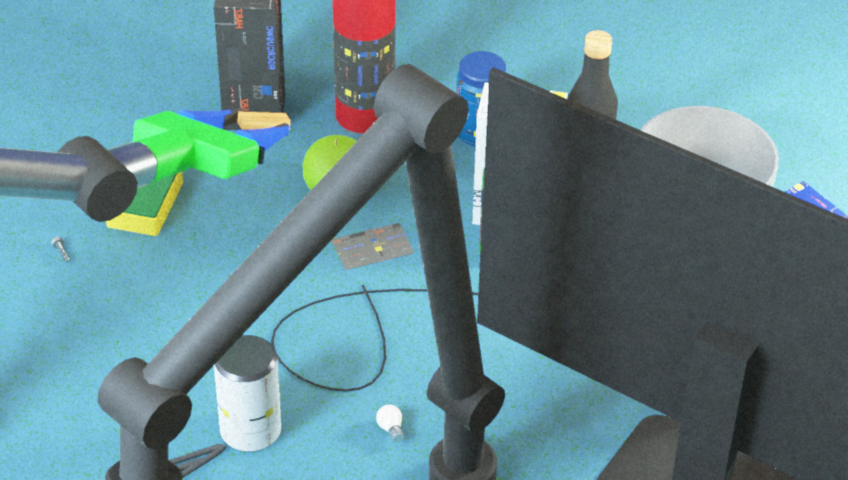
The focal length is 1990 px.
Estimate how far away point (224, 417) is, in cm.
211.9
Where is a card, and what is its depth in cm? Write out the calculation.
Pixel: (372, 246)
Endpoints: (338, 254), (406, 237)
Size in pixels = √((406 − 338)² + (254 − 237)²) = 70 px
True size ≈ 8.5 cm
Depth = focal length × true size ÷ size in pixels = 1990 × 8.5 ÷ 70 = 241.6 cm
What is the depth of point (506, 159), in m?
1.936
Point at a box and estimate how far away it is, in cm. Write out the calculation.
Pixel: (250, 56)
Endpoints: (217, 57), (283, 54)
Size in pixels = √((283 − 217)² + (57 − 54)²) = 66 px
True size ≈ 8.0 cm
Depth = focal length × true size ÷ size in pixels = 1990 × 8.0 ÷ 66 = 241.2 cm
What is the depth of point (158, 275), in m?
2.331
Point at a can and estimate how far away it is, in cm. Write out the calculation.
Pixel: (249, 394)
Endpoints: (217, 395), (278, 391)
Size in pixels = √((278 − 217)² + (395 − 391)²) = 61 px
True size ≈ 6.5 cm
Depth = focal length × true size ÷ size in pixels = 1990 × 6.5 ÷ 61 = 212.0 cm
